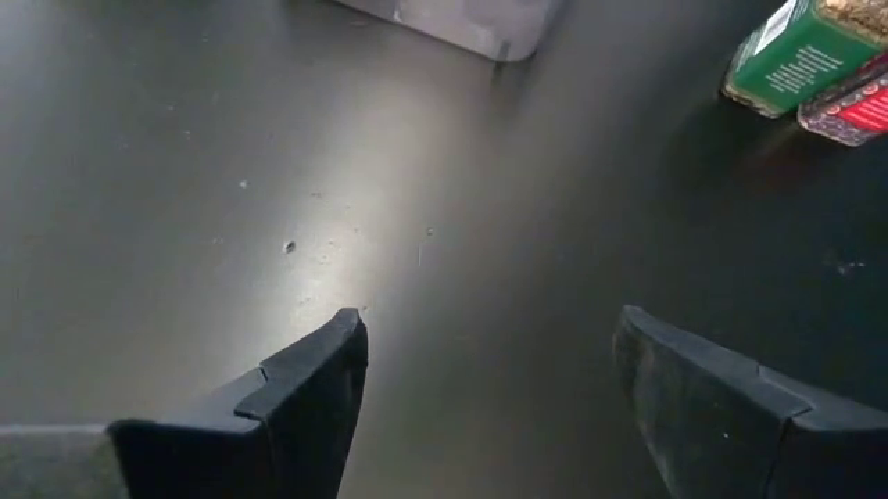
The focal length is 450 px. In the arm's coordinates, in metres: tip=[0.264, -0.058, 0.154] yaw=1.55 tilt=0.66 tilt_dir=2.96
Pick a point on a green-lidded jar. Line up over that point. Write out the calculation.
Green-lidded jar: at (822, 36)
Spot straight below the gripper: (436, 366)
Gap right in the picture ≈ 0.190 m
Gap up in the picture ≈ 0.160 m
Picture right, in the arm's axes = (cos(yaw), sin(yaw)) = (cos(1.55), sin(1.55)) = (0.021, 1.000)
Picture up, in the arm's axes = (-sin(yaw), cos(yaw)) = (-1.000, 0.021)
Move = gap right × picture right + gap up × picture up = 0.190 × (0.021, 1.000) + 0.160 × (-1.000, 0.021) = (-0.156, 0.193) m
Target = tip + move = (0.264, -0.058) + (-0.156, 0.193) = (0.108, 0.135) m
Length of the move = √((-0.156)² + 0.193²) = 0.248 m
Already lined up (within 0.02 m)? 0.248 ≥ 0.02, so no
